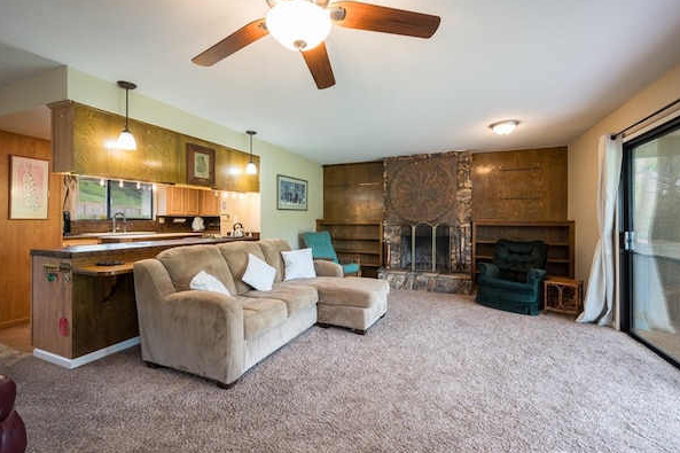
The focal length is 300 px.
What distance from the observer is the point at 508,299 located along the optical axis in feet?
13.2

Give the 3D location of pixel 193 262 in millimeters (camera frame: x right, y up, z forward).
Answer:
(-1303, -313, 2679)

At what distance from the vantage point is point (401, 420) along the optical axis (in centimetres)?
181

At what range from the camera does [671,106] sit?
96.4 inches

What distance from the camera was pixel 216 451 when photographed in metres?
1.56

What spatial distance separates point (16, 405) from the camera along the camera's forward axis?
6.28 ft

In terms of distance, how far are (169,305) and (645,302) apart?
4.37 metres

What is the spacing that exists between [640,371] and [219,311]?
3.27 m

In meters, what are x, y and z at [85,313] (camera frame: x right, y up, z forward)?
(-2.15, -0.73, 2.54)

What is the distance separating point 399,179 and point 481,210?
1.53 metres

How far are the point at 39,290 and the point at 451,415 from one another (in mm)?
3399

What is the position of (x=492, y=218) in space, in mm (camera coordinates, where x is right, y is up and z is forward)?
(2637, 143, 5289)

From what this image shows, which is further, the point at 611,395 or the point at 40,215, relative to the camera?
the point at 40,215

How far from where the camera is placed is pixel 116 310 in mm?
2802

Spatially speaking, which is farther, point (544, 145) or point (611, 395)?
point (544, 145)

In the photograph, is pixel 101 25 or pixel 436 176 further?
pixel 436 176

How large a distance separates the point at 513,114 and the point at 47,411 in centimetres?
475

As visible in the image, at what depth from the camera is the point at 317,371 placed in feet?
7.84

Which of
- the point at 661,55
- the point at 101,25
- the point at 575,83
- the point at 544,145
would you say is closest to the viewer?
the point at 101,25

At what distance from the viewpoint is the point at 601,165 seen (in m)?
3.44

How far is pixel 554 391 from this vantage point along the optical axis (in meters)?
2.14

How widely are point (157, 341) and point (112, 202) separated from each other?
4041mm

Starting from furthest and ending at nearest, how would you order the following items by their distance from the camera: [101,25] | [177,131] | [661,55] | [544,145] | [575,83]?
[544,145]
[177,131]
[575,83]
[661,55]
[101,25]
